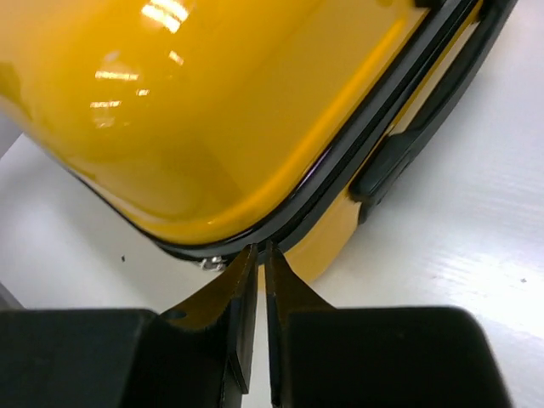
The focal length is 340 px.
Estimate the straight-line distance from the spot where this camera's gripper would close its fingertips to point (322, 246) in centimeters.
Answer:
7.3

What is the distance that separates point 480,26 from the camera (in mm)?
181

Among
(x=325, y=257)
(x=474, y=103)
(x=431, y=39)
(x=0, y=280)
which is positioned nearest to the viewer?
(x=431, y=39)

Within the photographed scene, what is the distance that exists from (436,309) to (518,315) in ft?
0.783

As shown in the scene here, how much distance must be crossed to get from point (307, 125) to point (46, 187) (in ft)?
1.651

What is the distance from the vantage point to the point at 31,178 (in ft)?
1.728

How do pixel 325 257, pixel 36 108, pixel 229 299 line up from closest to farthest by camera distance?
pixel 229 299, pixel 36 108, pixel 325 257

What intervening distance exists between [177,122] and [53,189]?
0.478 m

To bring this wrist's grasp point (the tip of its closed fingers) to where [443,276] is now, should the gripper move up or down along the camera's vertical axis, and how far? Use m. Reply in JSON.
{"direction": "down", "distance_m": 0.032}

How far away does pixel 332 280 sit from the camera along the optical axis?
0.273 metres

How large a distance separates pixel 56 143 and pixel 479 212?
27.3 centimetres

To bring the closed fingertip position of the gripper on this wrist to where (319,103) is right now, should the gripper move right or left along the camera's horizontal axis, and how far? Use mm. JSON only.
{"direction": "right", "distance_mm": 24}

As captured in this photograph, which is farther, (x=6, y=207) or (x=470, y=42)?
(x=6, y=207)

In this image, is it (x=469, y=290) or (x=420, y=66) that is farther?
(x=469, y=290)

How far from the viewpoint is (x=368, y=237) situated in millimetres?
278

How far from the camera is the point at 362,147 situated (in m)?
0.161

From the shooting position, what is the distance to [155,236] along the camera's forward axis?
16.2 cm

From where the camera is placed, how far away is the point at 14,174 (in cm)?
55.4

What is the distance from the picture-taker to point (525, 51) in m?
0.302

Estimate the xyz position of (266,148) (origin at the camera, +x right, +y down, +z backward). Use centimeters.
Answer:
(-0.3, -2.3, -13.2)

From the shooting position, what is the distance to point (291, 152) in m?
0.142

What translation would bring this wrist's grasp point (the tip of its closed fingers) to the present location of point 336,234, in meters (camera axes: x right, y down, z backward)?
(0.045, -0.001, -0.068)

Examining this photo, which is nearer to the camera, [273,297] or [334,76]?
[273,297]

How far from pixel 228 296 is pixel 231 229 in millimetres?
60

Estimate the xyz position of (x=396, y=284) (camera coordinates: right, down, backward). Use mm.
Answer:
(93, 59, -253)

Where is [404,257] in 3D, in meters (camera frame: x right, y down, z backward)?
(0.101, 0.039, -0.260)

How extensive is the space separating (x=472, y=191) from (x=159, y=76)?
25.1 centimetres
